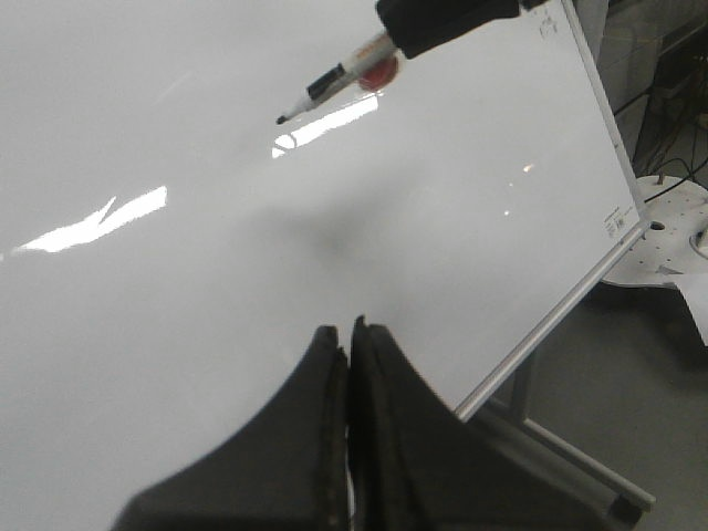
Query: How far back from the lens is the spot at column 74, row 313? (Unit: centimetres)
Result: About 35.1 cm.
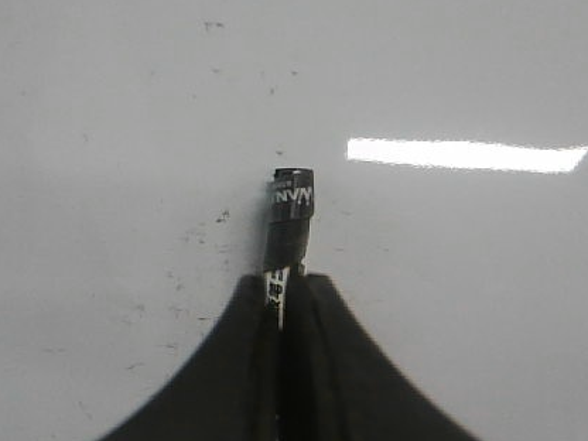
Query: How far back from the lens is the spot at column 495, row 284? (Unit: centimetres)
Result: About 34.6 cm.
